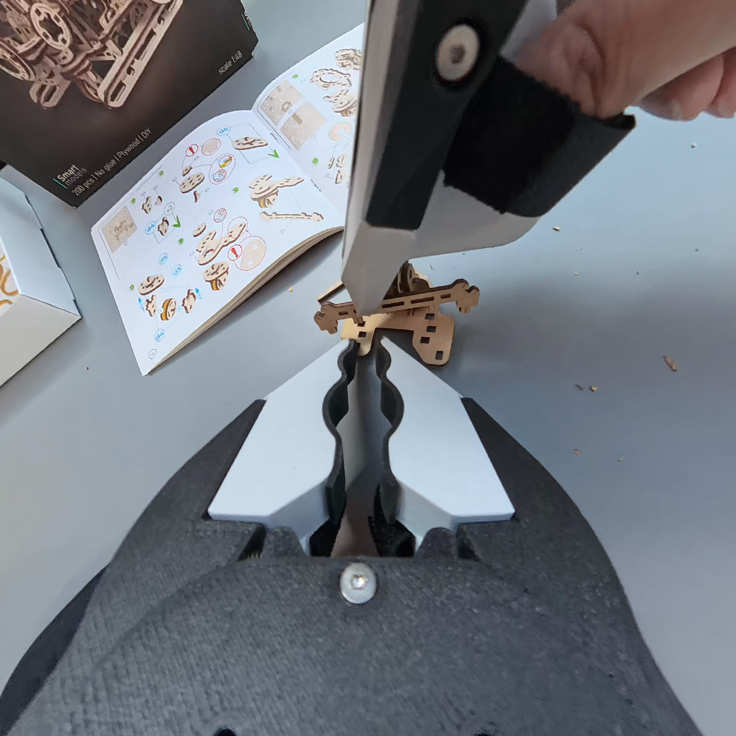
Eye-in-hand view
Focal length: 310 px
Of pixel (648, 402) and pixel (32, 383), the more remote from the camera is pixel (32, 383).
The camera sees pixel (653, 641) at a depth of 0.107 metres.
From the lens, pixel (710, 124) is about 0.151 metres away.
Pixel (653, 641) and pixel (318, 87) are 0.334 metres apart.
